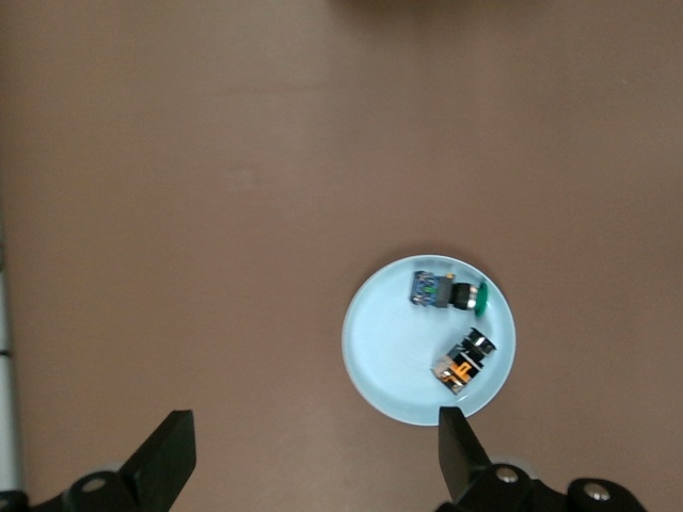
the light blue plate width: 18.2 cm
